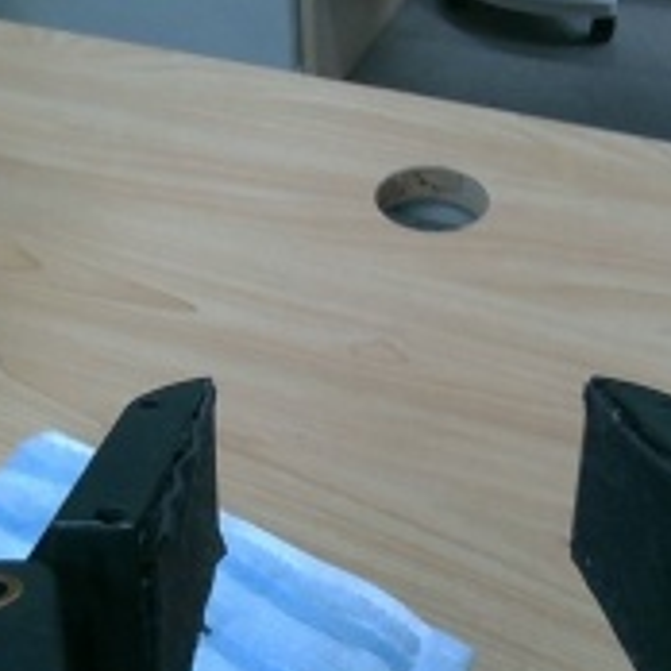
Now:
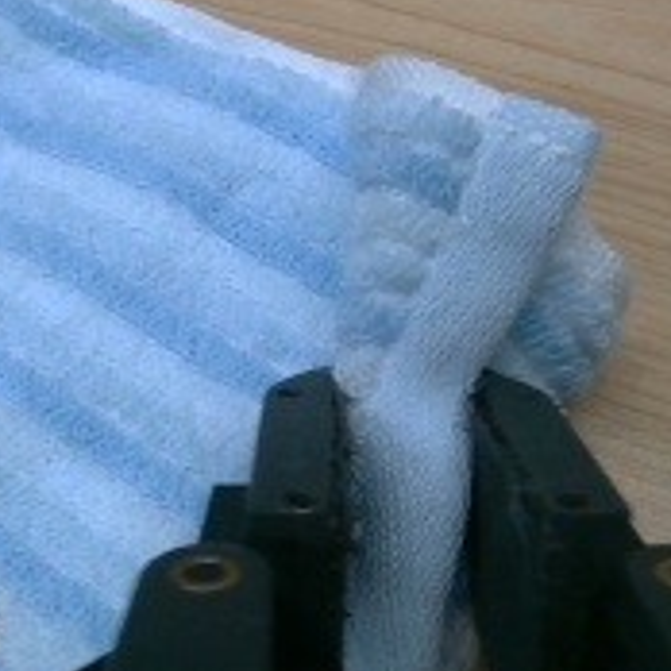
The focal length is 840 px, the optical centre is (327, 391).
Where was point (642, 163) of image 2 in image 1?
[455, 601]
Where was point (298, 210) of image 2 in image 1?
[259, 637]
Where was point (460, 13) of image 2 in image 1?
[355, 489]
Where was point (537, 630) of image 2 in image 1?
on the gripper
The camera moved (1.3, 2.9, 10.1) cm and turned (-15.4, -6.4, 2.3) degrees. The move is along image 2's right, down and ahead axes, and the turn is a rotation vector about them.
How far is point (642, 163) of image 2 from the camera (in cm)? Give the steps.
Match in image 1: (455, 601)
Lens distortion: small
Corrected for the turn = (455, 601) rotated by (15.4, 6.4, -2.3) degrees = (552, 366)
Shift in y = 366 - 163 = 203 px
Pixels from centre = 366 - 391 = -25 px
Depth = (focal length × move down - pixels from centre × move ahead) / shift = (840 × 2.9 - (-25) × 10.1) / 203 = (2436 - (-252.5)) / 203 = 2688.5 / 203 = 13.2 cm
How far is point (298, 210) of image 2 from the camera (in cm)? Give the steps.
Match in image 1: (259, 637)
Lens distortion: small
Corrected for the turn = (259, 637) rotated by (15.4, 6.4, -2.3) degrees = (359, 405)
Shift in y = 405 - 210 = 195 px
Pixels from centre = 405 - 391 = 14 px
Depth = (focal length × move down - pixels from centre × move ahead) / shift = (840 × 2.9 - 14 × 10.1) / 195 = (2436 - 141.4) / 195 = 2294.6 / 195 = 11.8 cm
